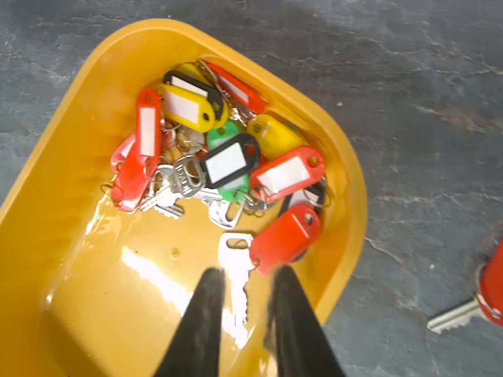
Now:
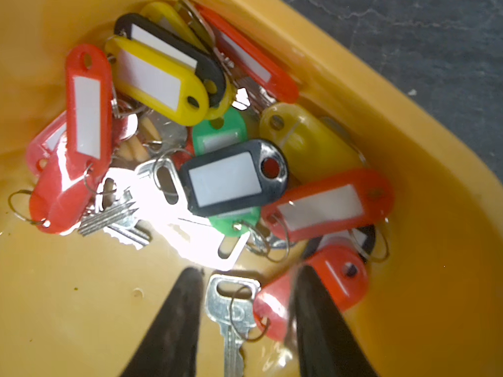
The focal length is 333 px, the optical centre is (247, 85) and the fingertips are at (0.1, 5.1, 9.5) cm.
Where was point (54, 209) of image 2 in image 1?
[125, 193]
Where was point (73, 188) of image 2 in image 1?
[137, 178]
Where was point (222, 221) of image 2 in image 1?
[227, 193]
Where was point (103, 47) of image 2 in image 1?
[156, 91]
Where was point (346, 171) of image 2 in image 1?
[294, 149]
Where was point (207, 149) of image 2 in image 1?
[216, 147]
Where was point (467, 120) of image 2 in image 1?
[375, 118]
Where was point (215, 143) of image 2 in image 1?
[220, 143]
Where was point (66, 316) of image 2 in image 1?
[129, 272]
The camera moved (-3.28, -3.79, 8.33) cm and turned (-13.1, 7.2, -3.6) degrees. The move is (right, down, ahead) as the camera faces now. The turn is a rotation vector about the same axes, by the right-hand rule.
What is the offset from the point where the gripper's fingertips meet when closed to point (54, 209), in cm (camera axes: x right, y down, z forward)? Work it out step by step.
In image 1: (125, 193)
Lens distortion: small
Without the rotation = (125, 193) rotated by (13.1, -7.2, 3.6) degrees = (77, 108)
Shift in y = 108 - 209 = -101 px
Pixels from centre = 108 - 85 = 23 px
Depth = (focal length * move down - pixels from centre * move ahead) / shift = (333 * (-3.79) - 23 * 8.33) / (-101) = (-1262.07 - 191.59) / (-101) = -1453.66 / (-101) = 14.4 cm
Right of the camera: about -8.4 cm
Down from the camera: about 5.0 cm
From the fingertips = (right, down, depth) - fingertips = (-8.4, 5.0, 14.4) - (0.1, 5.1, 9.5) = (-8.5, -0.1, 4.9) cm
Between the fingers? no
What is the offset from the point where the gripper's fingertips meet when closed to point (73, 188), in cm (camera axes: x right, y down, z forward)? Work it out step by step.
In image 1: (137, 178)
Lens distortion: small
Without the rotation = (137, 178) rotated by (13.1, -7.2, 3.6) degrees = (90, 94)
Shift in y = 94 - 188 = -94 px
Pixels from centre = 94 - 85 = 9 px
Depth = (focal length * move down - pixels from centre * move ahead) / shift = (333 * (-3.79) - 9 * 8.33) / (-94) = (-1262.07 - 74.97) / (-94) = -1337.04 / (-94) = 14.2 cm
Right of the camera: about -7.4 cm
Down from the camera: about 4.1 cm
From the fingertips = (right, down, depth) - fingertips = (-7.4, 4.1, 14.2) - (0.1, 5.1, 9.5) = (-7.5, -1.0, 4.7) cm
Between the fingers? no
